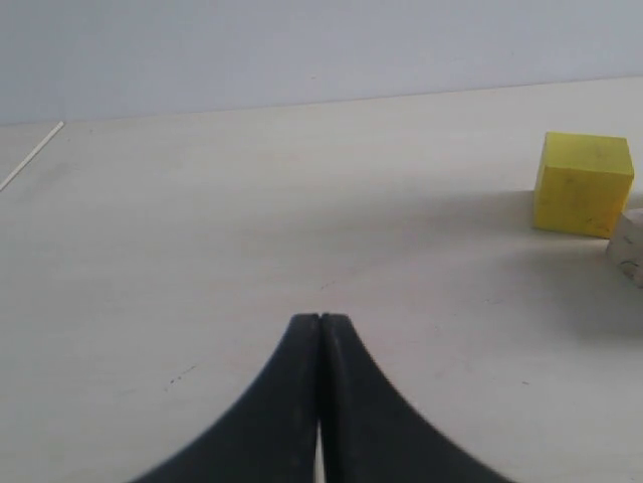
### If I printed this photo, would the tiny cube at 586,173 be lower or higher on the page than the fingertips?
higher

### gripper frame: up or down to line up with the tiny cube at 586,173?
down

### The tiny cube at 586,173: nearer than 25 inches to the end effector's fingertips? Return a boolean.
true

